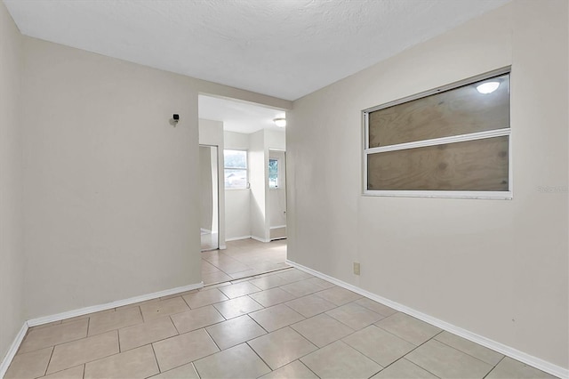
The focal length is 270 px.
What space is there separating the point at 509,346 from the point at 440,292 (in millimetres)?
525

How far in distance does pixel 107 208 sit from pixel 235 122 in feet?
10.1

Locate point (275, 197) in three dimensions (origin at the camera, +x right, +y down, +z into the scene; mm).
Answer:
(-232, 188, 6629)

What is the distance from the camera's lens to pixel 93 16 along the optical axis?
2018 millimetres

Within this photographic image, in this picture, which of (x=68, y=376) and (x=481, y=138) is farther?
(x=481, y=138)

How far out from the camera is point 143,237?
112 inches

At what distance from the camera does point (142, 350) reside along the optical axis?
196 cm

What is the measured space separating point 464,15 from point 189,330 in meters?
3.31

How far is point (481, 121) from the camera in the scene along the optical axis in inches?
81.8

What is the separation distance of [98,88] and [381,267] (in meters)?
3.36

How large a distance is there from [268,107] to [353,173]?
1643 millimetres

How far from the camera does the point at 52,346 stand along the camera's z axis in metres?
2.02

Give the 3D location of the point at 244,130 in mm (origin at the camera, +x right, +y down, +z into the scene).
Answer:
(-878, -1312, 5910)

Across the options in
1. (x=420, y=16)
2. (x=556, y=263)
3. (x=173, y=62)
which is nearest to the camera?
(x=556, y=263)

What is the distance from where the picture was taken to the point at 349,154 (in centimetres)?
310

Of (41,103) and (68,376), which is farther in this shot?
(41,103)

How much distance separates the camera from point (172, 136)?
302cm

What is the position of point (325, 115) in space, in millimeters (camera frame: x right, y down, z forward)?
(533, -958, 3436)

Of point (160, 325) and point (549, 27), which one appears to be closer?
point (549, 27)

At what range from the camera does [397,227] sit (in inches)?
103

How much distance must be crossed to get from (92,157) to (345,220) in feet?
8.99

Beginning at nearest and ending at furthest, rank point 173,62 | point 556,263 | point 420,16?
1. point 556,263
2. point 420,16
3. point 173,62

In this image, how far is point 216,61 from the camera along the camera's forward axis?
2750 millimetres
